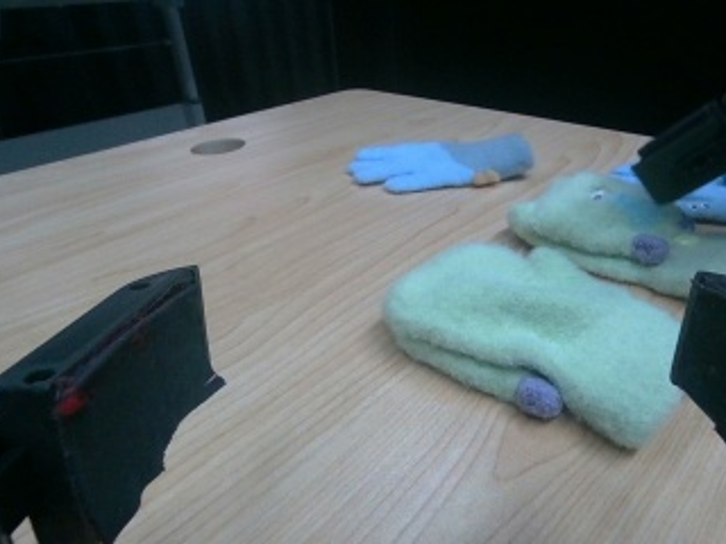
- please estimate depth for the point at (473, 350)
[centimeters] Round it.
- 17 cm
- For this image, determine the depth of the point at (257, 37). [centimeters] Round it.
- 181 cm
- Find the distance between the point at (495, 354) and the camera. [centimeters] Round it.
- 17 cm
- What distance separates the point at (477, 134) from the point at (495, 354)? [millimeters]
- 317 mm
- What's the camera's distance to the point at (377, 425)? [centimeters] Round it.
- 17 cm
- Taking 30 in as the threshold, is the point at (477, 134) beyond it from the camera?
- no
